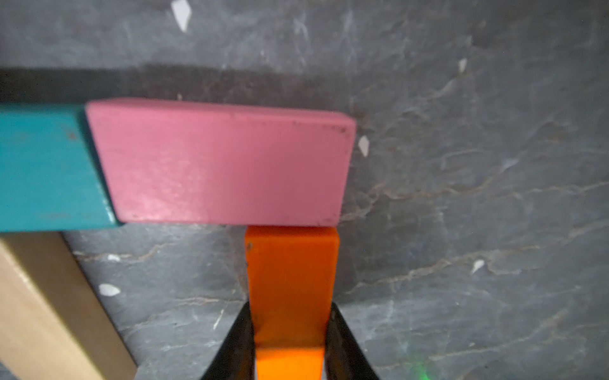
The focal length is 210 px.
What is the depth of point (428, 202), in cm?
8.0
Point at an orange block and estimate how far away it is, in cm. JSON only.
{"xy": [291, 263], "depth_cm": 6.9}
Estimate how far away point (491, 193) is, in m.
0.08
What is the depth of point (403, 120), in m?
0.07
